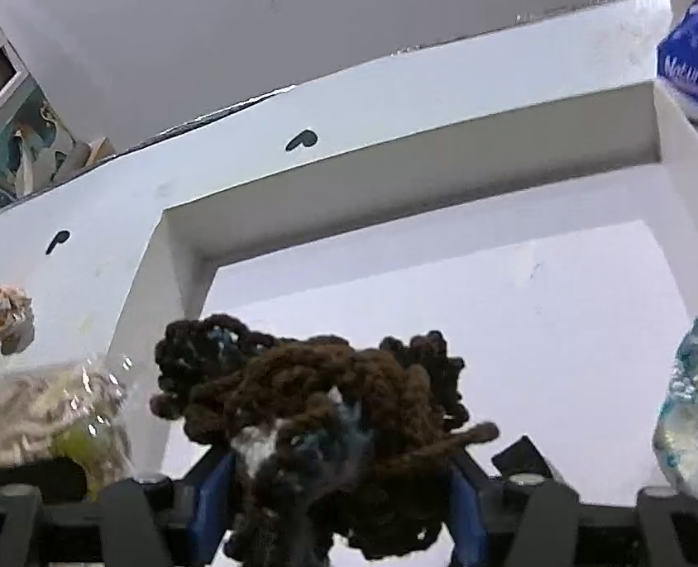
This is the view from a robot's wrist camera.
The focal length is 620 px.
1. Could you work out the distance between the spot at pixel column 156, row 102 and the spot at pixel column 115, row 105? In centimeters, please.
Straight line: 9.9 centimeters.
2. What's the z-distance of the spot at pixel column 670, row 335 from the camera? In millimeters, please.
The depth is 253 millimeters.
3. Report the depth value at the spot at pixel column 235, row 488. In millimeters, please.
That's 120 millimeters.
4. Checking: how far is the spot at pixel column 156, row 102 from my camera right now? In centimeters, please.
Close to 122.7 centimeters.
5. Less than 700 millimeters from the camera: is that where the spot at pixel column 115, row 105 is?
nope
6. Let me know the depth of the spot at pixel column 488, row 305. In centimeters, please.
Somewhere near 30.4 centimeters.
